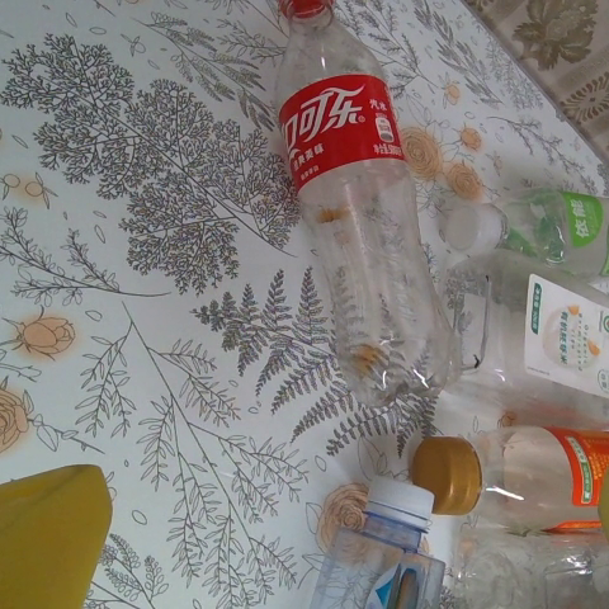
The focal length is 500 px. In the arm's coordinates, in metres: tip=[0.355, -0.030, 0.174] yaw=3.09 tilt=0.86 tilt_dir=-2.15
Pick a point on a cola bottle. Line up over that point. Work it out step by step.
Cola bottle: pixel (353, 178)
Spot straight below the gripper: (177, 460)
Error right in the image ~ 0.061 m
Error up in the image ~ 0.132 m
Image right, in the arm's axes = (cos(yaw), sin(yaw)) = (cos(3.09), sin(3.09)) = (-0.999, 0.052)
Image up, in the arm's axes = (-sin(yaw), cos(yaw)) = (-0.052, -0.999)
Move = error right * image right + error up * image up = 0.061 * (-0.999, 0.052) + 0.132 * (-0.052, -0.999) = (-0.068, -0.129) m
Target = tip + move = (0.355, -0.030) + (-0.068, -0.129) = (0.287, -0.159) m
Length of the move = sqrt((-0.068)**2 + (-0.129)**2) = 0.146 m
Lined up already (within 0.02 m)? 0.146 >= 0.02, so no
